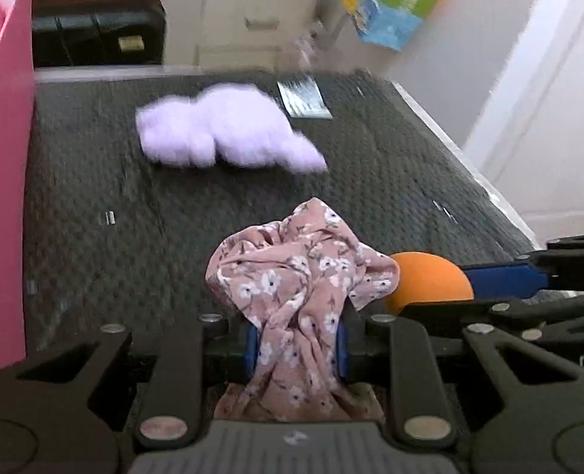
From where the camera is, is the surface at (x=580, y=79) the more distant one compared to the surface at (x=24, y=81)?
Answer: yes
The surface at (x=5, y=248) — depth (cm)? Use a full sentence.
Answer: Relative to the camera, the surface at (x=5, y=248) sits at a depth of 16 centimetres.
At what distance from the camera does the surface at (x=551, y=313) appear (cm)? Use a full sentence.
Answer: The range from the camera to the surface at (x=551, y=313) is 13 centimetres.
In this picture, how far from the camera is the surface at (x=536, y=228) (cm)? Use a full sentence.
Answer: Along the camera's viewing axis, the surface at (x=536, y=228) is 118 centimetres out.
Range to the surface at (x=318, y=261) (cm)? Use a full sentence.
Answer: The distance from the camera to the surface at (x=318, y=261) is 14 centimetres.
